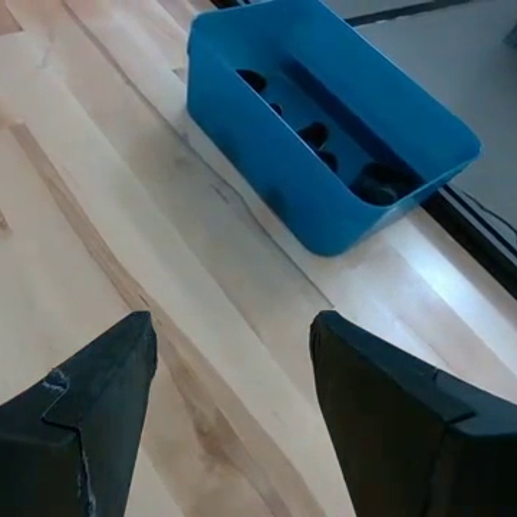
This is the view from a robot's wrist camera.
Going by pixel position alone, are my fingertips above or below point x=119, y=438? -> In the picture, the fingertips are above point x=119, y=438.
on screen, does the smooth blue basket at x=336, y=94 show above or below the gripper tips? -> In the picture, the smooth blue basket at x=336, y=94 is above the gripper tips.
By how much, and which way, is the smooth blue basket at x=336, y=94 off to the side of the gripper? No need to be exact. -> Lining my fingers up with the smooth blue basket at x=336, y=94 takes a sideways move of 10 centimetres to the right.
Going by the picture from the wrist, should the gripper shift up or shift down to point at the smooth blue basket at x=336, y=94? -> Per the wrist feed, pointing the jaws at the smooth blue basket at x=336, y=94 needs a move up.
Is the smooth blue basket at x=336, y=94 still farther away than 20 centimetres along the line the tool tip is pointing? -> yep
